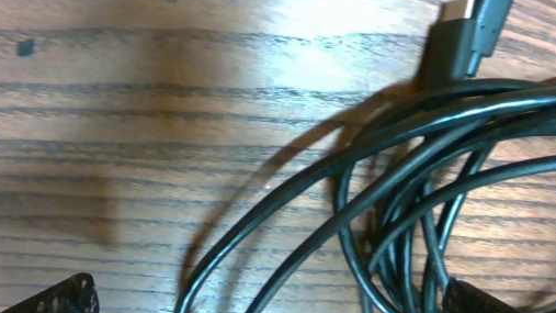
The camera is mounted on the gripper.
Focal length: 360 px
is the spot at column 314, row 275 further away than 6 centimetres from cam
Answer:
yes
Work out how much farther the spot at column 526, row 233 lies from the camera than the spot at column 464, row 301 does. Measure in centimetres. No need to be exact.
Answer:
5
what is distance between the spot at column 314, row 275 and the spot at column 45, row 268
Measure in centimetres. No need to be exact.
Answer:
9
